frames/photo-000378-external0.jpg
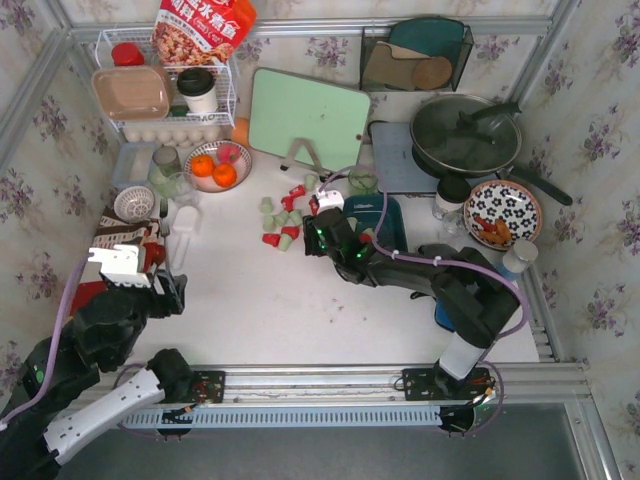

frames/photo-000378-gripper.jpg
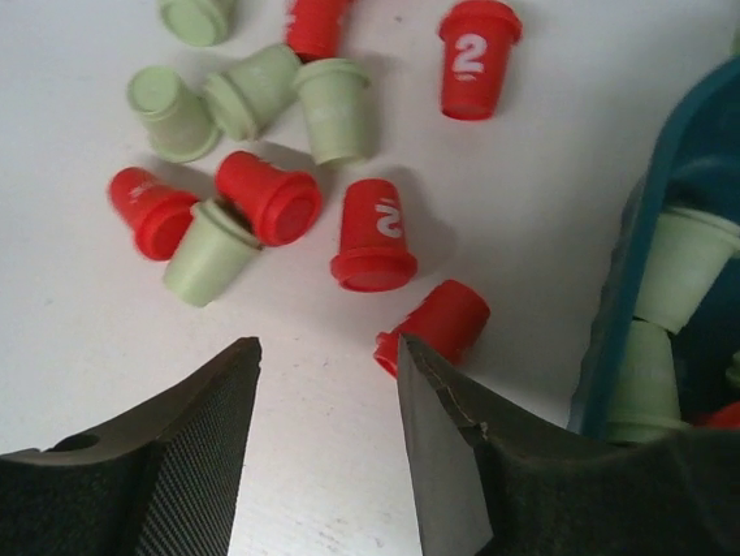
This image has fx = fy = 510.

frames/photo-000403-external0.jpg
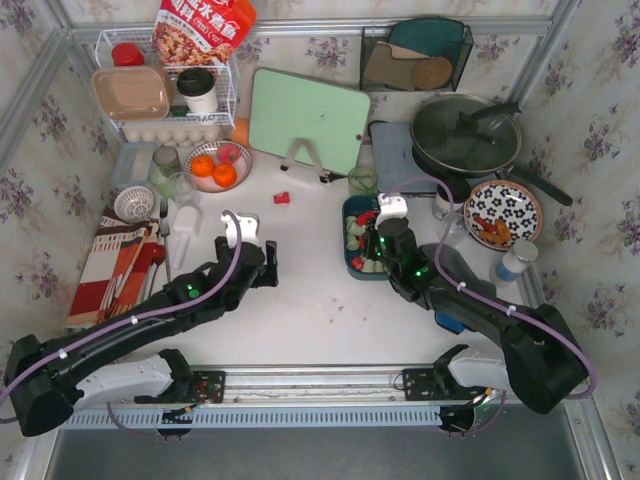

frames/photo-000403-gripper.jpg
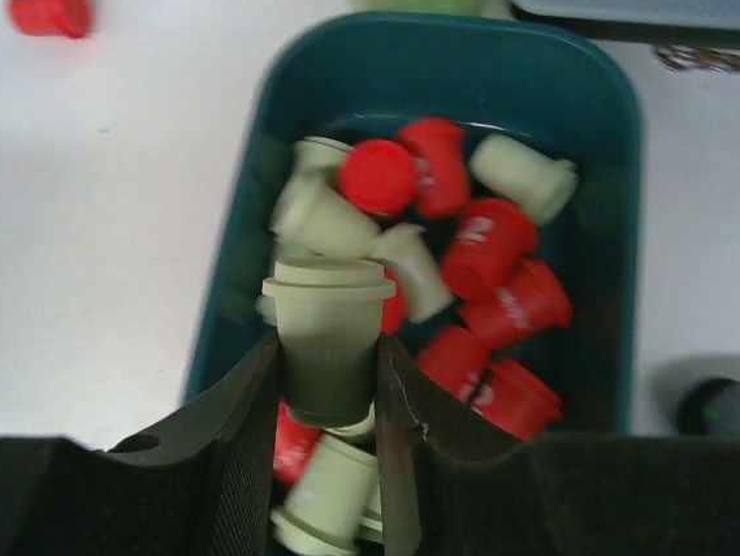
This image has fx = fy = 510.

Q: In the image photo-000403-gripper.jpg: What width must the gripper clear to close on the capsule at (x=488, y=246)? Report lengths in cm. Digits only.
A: 3.0
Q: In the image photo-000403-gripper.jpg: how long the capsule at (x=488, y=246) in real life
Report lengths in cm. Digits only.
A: 4.8
